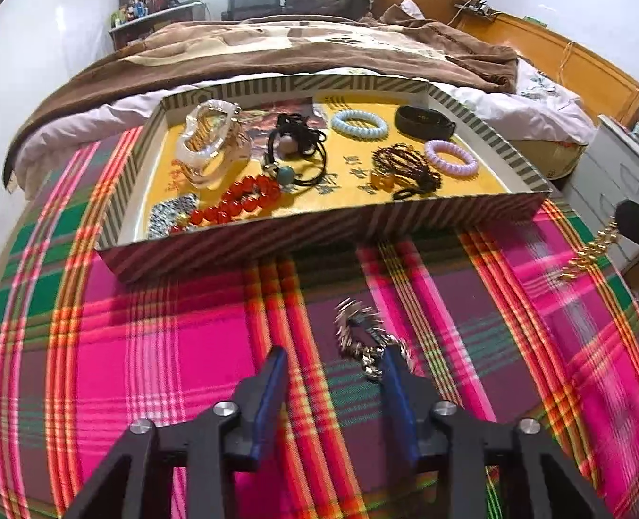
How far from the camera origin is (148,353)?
0.126m

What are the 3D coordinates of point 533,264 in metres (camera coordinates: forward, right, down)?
(0.175, 0.160, 0.001)

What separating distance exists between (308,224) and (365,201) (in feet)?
0.208

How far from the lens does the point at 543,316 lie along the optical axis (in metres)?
0.147

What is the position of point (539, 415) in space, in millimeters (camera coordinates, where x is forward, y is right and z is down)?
(108, 121, 85)

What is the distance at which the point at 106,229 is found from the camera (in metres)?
0.135

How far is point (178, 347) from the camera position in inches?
5.11

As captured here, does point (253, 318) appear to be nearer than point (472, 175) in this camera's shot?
Yes

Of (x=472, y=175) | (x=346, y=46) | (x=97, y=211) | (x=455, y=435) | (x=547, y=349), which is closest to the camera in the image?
(x=455, y=435)

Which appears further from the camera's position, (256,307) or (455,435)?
(256,307)

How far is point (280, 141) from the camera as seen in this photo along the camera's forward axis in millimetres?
217

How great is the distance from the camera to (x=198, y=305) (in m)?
0.145

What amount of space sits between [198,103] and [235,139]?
133mm

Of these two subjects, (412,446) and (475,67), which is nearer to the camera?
(412,446)

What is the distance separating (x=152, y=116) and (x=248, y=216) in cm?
16.6

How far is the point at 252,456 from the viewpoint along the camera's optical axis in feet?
0.200

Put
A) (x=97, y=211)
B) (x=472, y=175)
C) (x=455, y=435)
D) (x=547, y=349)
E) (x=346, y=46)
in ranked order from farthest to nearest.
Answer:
1. (x=346, y=46)
2. (x=472, y=175)
3. (x=97, y=211)
4. (x=547, y=349)
5. (x=455, y=435)

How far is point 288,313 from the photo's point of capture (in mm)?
146

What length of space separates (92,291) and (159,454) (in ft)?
0.453

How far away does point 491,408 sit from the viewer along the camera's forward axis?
0.114m

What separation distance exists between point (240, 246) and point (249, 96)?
0.228m

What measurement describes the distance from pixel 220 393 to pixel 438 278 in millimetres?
135

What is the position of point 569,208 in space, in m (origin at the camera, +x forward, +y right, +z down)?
(0.229, 0.275, -0.062)
